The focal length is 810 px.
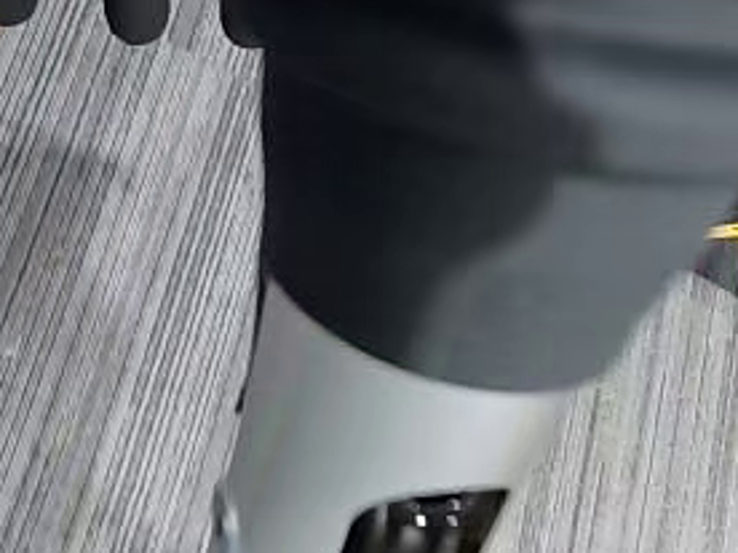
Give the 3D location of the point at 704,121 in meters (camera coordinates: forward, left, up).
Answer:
(0.075, -0.029, 0.014)

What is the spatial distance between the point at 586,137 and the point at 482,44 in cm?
1.3

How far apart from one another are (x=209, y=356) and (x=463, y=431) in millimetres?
607

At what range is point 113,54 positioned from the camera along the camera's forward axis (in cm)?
66.2

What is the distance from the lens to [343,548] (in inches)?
4.56

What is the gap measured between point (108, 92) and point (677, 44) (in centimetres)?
65.3

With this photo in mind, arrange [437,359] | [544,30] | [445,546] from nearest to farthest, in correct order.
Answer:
[544,30], [437,359], [445,546]

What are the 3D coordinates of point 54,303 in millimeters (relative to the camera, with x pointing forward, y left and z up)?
(630, 257, -22)

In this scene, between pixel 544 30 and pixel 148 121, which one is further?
pixel 148 121

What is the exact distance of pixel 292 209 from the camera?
0.290 ft

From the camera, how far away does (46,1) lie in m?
0.64

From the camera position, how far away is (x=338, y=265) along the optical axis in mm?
88

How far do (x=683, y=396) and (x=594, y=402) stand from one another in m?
0.13

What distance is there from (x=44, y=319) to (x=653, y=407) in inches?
24.82

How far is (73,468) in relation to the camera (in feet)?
2.04

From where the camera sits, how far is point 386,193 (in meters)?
0.08

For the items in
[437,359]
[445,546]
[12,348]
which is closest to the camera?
[437,359]

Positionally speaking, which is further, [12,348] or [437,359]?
[12,348]

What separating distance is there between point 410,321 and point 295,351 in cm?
1.8

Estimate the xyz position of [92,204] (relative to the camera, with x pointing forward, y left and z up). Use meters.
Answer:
(0.644, 0.232, 0.061)

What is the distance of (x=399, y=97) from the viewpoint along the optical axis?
2.84 inches

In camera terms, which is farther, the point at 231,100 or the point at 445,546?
the point at 231,100

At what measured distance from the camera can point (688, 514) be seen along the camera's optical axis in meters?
0.92
